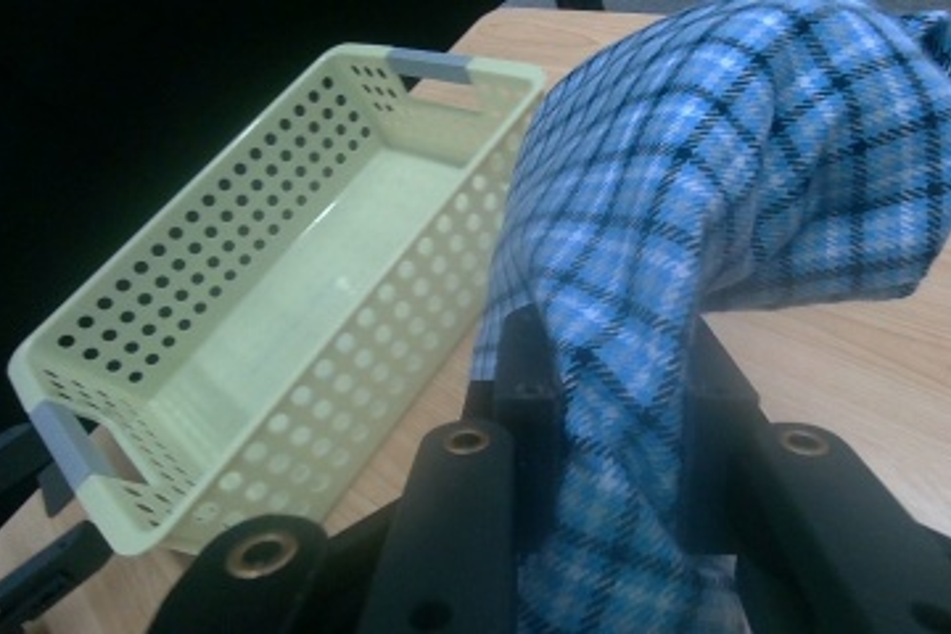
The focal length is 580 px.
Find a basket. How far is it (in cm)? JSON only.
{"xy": [252, 342], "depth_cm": 39.6}
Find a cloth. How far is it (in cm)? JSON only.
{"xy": [756, 151], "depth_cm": 8.3}
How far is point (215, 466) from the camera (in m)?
0.231
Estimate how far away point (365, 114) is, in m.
0.448
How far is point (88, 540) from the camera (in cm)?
25.0
